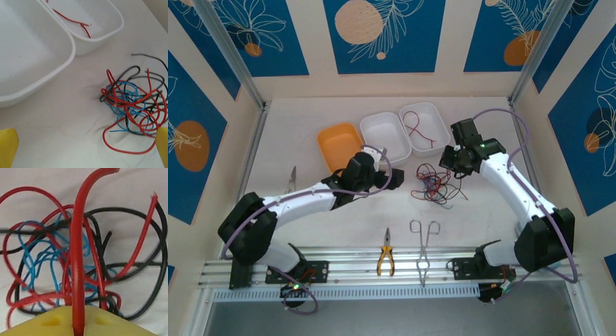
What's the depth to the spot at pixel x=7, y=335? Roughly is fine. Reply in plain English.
Roughly 0.07 m from the viewpoint.
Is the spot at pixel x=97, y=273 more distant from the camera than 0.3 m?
no
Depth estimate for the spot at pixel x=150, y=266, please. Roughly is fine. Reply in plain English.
Its depth is about 0.24 m.
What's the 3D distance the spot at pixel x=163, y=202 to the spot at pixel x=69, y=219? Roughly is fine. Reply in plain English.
That's roughly 0.07 m.
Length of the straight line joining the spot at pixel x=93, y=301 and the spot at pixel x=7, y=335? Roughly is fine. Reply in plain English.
Roughly 0.16 m.
